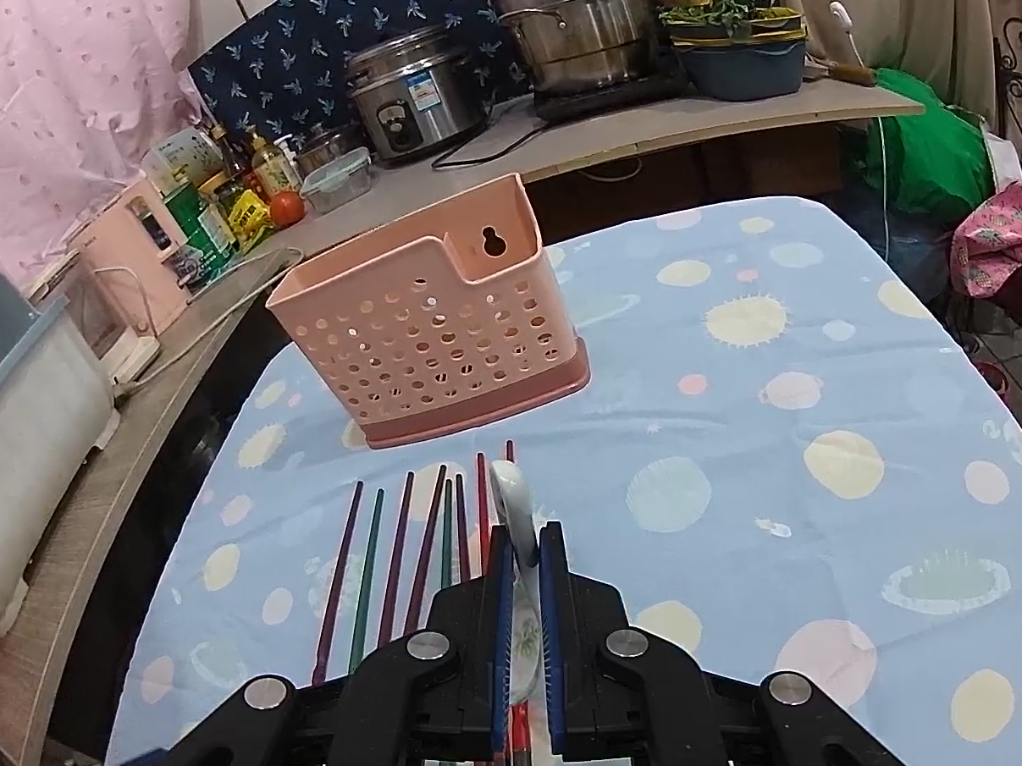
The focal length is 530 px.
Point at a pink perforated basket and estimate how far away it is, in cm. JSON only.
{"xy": [436, 323], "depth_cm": 32.8}
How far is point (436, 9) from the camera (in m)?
0.93
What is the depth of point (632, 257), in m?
0.47
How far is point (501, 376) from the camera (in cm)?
36.2
